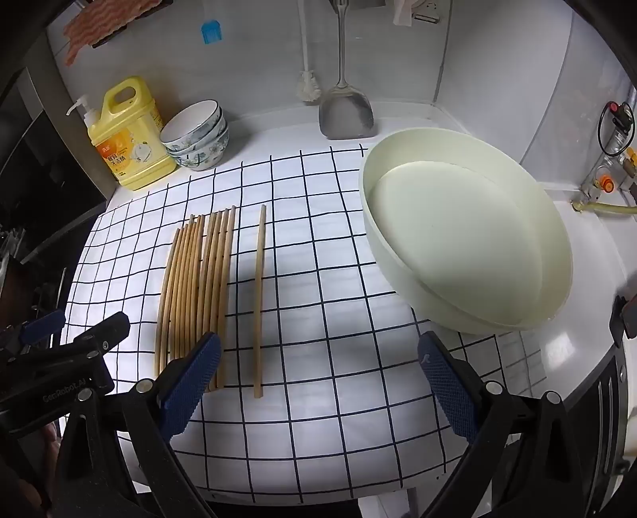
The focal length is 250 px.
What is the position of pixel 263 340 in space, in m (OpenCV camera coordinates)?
(-0.058, 0.071, 0.241)

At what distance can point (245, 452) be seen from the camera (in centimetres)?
18.5

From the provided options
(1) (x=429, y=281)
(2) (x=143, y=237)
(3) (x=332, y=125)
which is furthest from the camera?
(3) (x=332, y=125)

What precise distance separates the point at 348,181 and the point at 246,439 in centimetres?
34.7

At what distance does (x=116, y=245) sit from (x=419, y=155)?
0.517m

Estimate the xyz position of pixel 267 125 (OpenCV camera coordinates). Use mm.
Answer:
(-104, -290, 417)

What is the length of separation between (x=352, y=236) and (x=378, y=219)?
0.038 meters

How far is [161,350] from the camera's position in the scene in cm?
23.4

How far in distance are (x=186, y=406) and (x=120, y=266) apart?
35.5 cm

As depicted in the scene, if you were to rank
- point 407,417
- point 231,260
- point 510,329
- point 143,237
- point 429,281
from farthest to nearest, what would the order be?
1. point 143,237
2. point 231,260
3. point 429,281
4. point 407,417
5. point 510,329

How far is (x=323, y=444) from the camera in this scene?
18.8cm

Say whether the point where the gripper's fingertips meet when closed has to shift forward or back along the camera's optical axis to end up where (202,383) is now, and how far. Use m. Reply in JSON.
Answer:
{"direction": "back", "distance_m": 0.042}

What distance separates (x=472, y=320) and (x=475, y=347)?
0.086m

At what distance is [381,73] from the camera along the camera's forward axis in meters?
0.348

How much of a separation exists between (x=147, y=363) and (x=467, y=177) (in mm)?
508

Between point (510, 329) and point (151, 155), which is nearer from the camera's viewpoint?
point (510, 329)

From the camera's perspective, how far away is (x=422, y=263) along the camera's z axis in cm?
24.6

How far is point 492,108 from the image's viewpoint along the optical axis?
26.2cm

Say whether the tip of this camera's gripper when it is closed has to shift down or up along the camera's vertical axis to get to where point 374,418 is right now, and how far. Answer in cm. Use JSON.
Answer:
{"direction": "down", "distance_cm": 10.1}

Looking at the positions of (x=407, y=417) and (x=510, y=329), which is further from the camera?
(x=407, y=417)

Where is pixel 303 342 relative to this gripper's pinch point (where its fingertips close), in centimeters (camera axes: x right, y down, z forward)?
(-1.7, 3.4, 10.9)

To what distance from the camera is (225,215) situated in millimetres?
318

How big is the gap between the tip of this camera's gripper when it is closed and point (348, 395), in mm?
118

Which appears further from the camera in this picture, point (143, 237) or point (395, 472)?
point (143, 237)

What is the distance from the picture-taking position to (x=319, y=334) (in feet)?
0.794

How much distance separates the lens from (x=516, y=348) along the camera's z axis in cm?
21.2

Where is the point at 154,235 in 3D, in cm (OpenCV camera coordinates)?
(-25.8, -5.6, 31.6)
